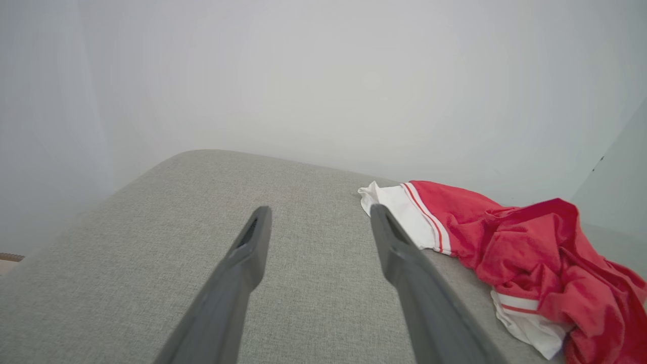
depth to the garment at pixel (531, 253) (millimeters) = 242
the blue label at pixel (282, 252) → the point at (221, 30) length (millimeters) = not in this picture
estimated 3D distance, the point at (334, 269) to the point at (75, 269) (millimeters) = 257
